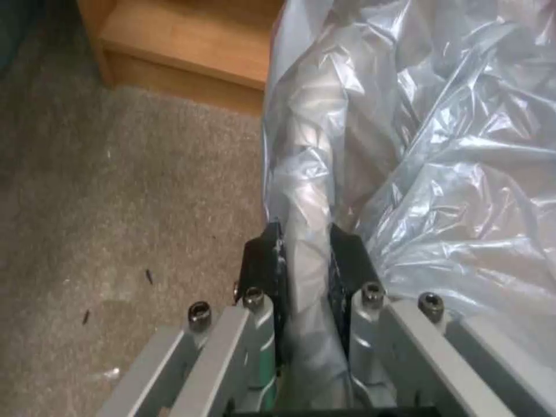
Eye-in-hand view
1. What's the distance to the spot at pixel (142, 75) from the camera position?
416 mm
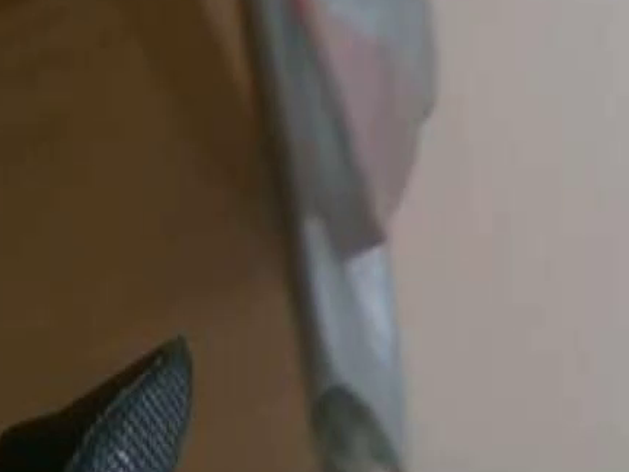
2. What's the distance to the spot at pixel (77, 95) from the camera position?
153 mm
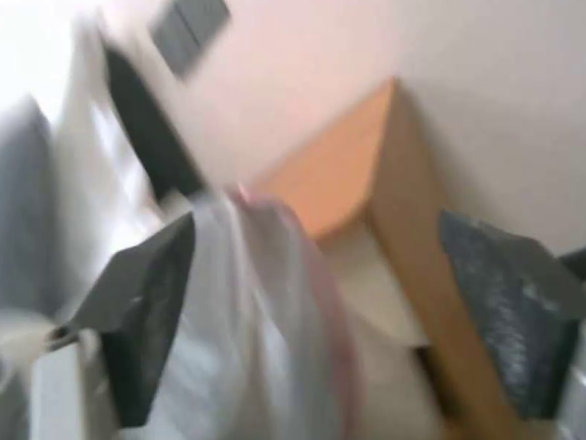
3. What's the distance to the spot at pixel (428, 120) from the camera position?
651 mm
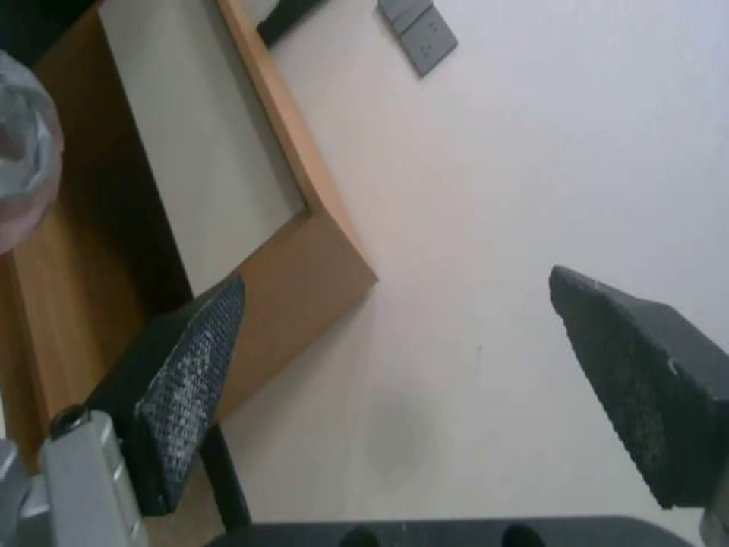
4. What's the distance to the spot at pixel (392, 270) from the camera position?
703 mm
